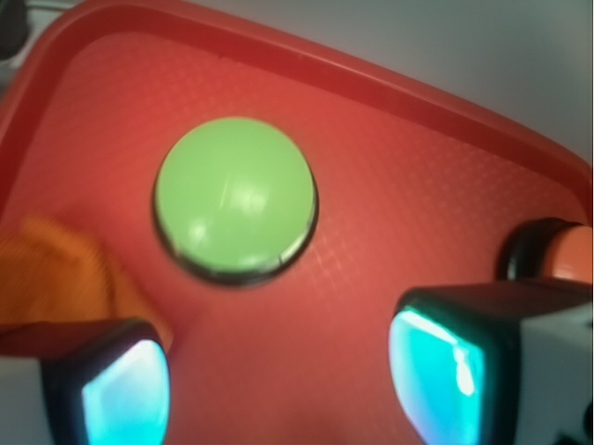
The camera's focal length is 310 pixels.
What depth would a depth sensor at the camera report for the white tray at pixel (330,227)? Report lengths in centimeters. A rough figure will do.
I don't see the white tray anywhere in the frame.
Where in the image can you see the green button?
(236,197)
